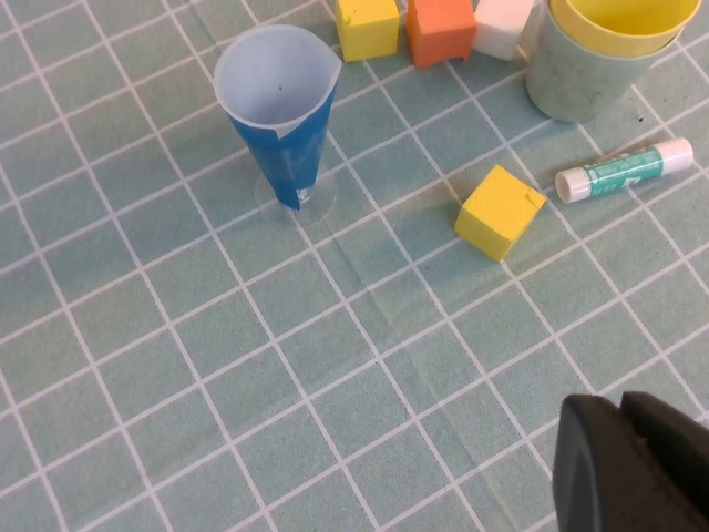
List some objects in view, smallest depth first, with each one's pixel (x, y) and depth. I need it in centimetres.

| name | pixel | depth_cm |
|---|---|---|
| blue paper cone | [276, 85] | 34.2 |
| yellow cube | [502, 207] | 38.1 |
| gray-green cup | [567, 81] | 39.7 |
| green glue stick | [573, 185] | 40.5 |
| orange cube | [438, 31] | 42.4 |
| yellow cube | [366, 29] | 42.4 |
| white cube | [501, 23] | 43.1 |

